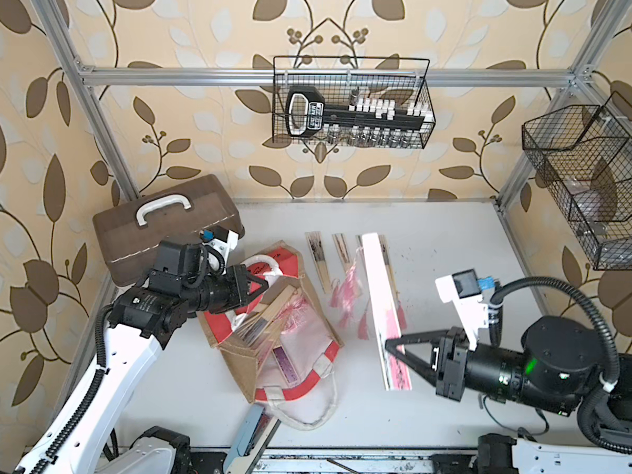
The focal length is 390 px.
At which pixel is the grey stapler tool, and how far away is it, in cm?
(259, 430), 77.9 cm
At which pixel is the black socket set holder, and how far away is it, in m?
(307, 114), 0.854 m
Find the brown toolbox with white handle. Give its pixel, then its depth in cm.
(133, 232), 89.5 cm
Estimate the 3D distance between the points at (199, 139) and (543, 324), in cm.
94.5
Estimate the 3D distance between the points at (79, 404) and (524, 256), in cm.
117.2
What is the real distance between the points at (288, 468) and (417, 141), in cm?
76.2
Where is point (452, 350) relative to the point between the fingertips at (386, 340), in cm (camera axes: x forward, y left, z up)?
-8.8, -5.3, 1.2
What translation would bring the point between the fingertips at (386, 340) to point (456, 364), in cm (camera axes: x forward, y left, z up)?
-9.1, -5.6, -0.3
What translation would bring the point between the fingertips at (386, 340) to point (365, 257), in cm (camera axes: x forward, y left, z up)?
0.7, 2.6, 11.1
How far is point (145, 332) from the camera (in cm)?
48.5
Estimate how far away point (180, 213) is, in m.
0.920
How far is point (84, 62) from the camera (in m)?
0.927
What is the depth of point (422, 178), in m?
1.195
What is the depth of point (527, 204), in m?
1.153
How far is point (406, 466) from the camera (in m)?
0.765
